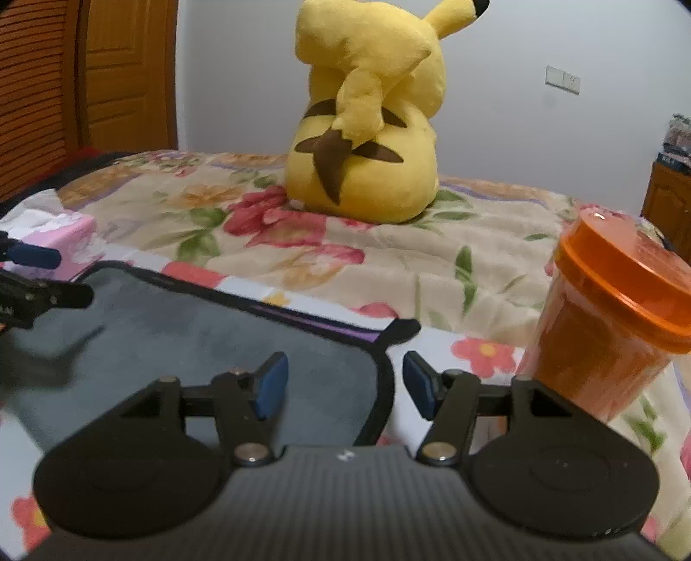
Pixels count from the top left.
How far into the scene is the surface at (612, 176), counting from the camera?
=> 1.061 m.
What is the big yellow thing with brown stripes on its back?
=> A Pikachu plush toy
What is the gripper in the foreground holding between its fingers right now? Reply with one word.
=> Nothing
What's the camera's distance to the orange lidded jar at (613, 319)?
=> 0.083 m.
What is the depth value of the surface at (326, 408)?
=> 0.167 m.
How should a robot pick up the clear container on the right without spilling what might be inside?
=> Grip its sides gently, keeping it upright
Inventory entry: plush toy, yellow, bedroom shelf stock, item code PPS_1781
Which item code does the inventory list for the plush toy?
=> The plush toy's item code is PPS_1781.
